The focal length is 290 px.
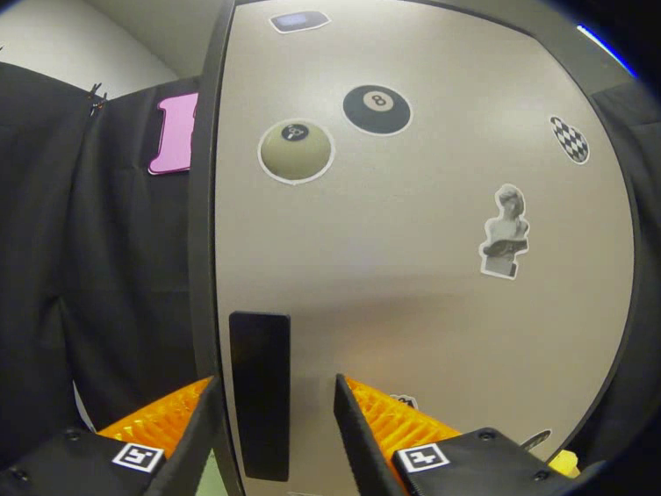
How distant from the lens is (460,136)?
0.503ft

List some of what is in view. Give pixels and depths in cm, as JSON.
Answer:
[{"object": "black vertical handle", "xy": [260, 393], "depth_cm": 14.6}]

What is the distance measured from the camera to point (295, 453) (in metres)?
0.146

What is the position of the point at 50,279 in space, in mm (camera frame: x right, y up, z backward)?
(-955, -107, -597)

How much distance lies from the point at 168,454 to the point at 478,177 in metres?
0.216

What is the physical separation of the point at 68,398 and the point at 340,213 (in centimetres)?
120.9

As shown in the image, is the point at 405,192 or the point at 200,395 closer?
the point at 200,395

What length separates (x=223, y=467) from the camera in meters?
0.142

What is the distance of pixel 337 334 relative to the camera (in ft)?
0.493

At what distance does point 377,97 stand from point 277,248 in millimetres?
128

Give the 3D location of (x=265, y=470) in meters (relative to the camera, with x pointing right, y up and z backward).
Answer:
(-0.038, -0.189, -0.143)

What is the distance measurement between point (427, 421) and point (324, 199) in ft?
0.444

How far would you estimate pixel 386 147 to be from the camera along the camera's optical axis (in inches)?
6.09

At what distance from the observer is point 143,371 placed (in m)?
0.588

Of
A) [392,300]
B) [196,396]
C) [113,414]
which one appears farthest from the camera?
[113,414]

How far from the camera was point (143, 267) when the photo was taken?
0.565 m

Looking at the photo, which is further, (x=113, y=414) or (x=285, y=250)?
(x=113, y=414)

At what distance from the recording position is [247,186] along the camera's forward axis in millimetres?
157
